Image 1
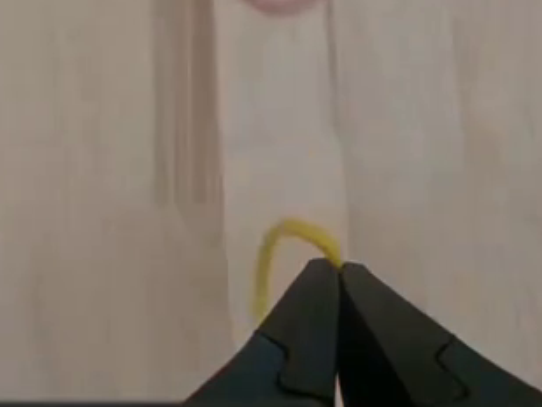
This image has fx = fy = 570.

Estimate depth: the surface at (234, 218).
8.7 inches

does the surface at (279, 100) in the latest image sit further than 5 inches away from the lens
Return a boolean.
true

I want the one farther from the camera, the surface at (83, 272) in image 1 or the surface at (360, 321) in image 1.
the surface at (83, 272) in image 1

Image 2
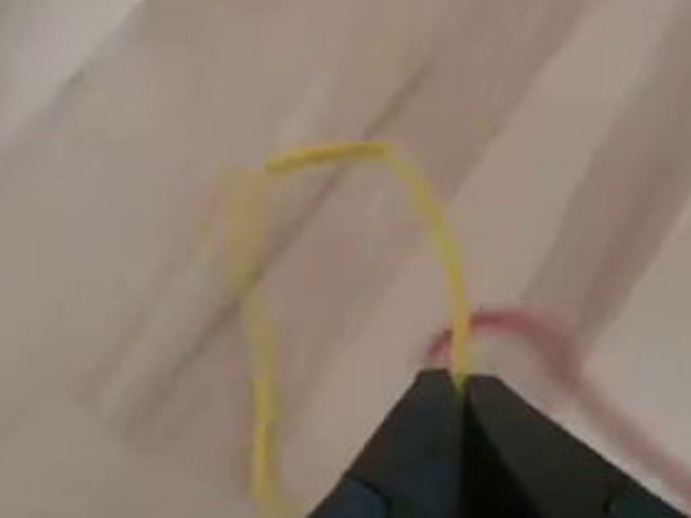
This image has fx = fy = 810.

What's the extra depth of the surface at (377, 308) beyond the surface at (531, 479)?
4.2 inches

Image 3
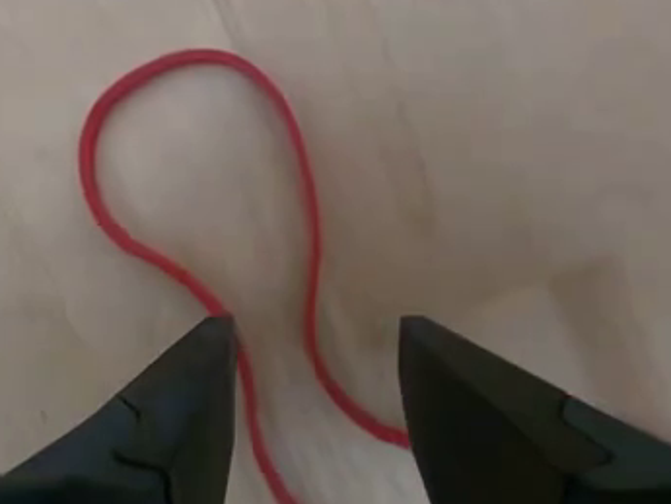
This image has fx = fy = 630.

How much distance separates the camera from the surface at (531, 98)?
4.5 inches

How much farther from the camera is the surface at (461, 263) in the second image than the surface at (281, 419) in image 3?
2.7 inches

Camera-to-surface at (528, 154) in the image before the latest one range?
7.7 inches

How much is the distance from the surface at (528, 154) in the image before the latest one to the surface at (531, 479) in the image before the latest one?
5.2 inches

